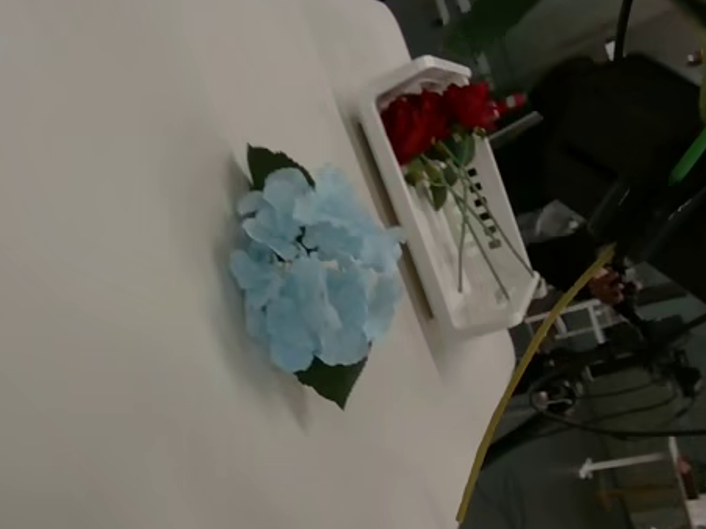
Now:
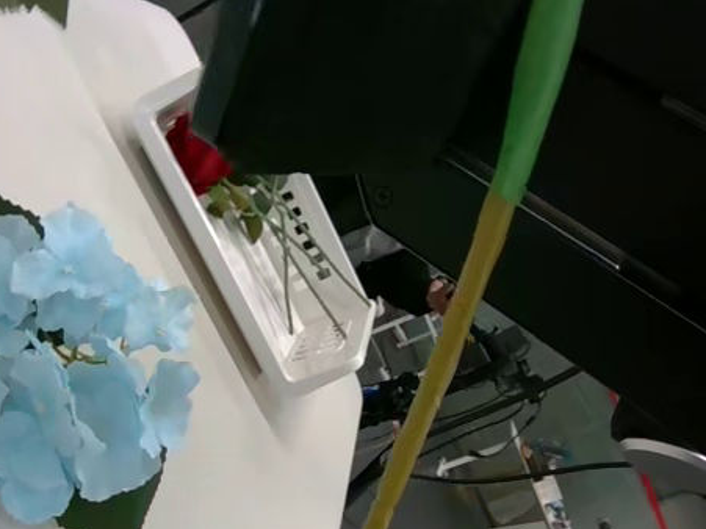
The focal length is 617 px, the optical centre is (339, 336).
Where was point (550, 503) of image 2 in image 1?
[703, 525]
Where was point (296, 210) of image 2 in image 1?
[478, 185]
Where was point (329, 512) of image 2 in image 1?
[474, 445]
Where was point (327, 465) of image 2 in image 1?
[477, 408]
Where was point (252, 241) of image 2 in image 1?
[436, 209]
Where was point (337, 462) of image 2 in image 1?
[485, 408]
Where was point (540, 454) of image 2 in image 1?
[699, 472]
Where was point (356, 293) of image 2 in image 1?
[522, 263]
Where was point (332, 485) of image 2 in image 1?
[479, 426]
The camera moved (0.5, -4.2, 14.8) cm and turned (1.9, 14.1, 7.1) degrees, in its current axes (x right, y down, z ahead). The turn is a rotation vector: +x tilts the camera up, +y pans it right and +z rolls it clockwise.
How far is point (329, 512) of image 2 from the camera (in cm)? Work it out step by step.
Match in image 1: (474, 445)
Lens distortion: small
Without the rotation = (474, 445) rotated by (-1.9, -14.1, -7.1) degrees = (334, 455)
Disparity in y = 455 - 512 = -57 px
Pixels from centre = 455 - 336 = 119 px
Depth = (focal length × move down - pixels from centre × move ahead) / disparity = (617 × (-4.2) - 119 × 14.8) / (-57) = (-2591.4 - 1761.2) / (-57) = -4352.6 / (-57) = 76.4 cm
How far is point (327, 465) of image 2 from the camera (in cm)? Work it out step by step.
Match in image 1: (477, 408)
Lens distortion: small
Without the rotation = (477, 408) rotated by (-1.9, -14.1, -7.1) degrees = (332, 419)
Disparity in y = 419 - 465 = -46 px
Pixels from centre = 419 - 336 = 83 px
Depth = (focal length × move down - pixels from centre × move ahead) / disparity = (617 × (-4.2) - 83 × 14.8) / (-46) = (-2591.4 - 1228.4) / (-46) = -3819.8 / (-46) = 83.0 cm
